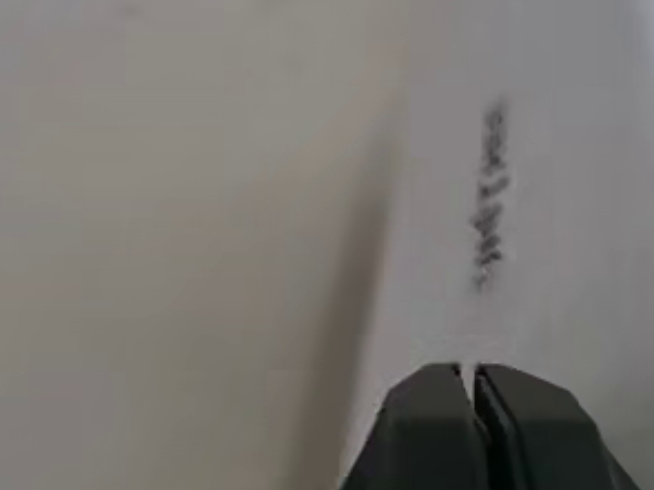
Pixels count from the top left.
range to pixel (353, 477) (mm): 71
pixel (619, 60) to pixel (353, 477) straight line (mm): 90
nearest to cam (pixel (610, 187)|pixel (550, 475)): pixel (550, 475)
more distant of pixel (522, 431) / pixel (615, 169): pixel (615, 169)
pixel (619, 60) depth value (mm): 134
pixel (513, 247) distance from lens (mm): 131
